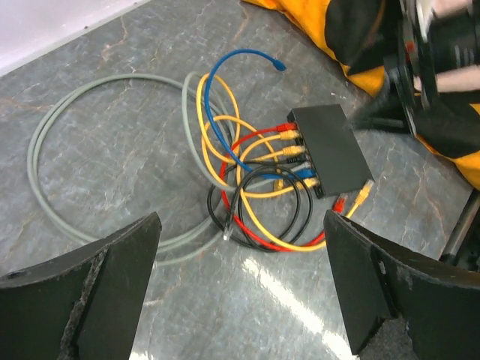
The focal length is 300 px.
Prompt: Where is the yellow plug at x=290, y=134 left-right relative to the gripper fingers, and how far?
Response: Right 7.9 centimeters

Prompt: How far does the hand need to go straight ahead to be even with the yellow plug at x=290, y=134?
Response: 28.9 centimeters

